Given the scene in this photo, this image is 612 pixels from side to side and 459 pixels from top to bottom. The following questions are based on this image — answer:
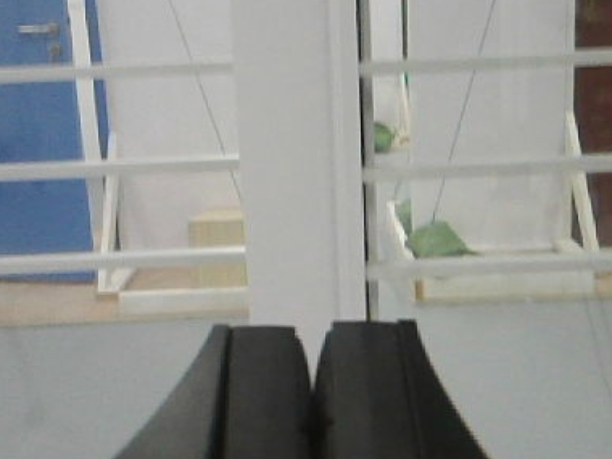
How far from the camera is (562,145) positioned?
529 mm

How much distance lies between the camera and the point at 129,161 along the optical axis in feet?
1.81

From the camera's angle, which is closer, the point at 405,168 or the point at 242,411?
the point at 242,411

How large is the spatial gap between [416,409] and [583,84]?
482mm

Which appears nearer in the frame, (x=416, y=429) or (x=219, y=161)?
(x=416, y=429)

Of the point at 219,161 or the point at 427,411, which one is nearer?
the point at 427,411

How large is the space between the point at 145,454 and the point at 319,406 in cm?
2.0

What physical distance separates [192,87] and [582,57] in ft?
0.87

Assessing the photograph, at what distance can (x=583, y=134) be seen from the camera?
0.52 metres

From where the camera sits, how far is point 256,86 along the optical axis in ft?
1.56

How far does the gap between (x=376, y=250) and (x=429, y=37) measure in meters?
0.15

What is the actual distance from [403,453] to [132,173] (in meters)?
0.49

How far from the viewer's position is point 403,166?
503 millimetres

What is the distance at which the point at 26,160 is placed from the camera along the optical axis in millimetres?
593

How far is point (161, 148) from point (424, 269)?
0.660 ft

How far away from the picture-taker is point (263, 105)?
47.8 cm

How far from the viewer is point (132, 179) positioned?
55.3 centimetres

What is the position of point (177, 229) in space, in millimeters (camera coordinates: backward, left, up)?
(-548, 88, 0)

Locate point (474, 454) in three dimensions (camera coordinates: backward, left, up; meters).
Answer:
(-0.087, -0.018, -0.024)

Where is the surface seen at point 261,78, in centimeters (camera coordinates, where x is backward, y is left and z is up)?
(-47.4, 2.7, 9.1)

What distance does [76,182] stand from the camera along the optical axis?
1.927ft
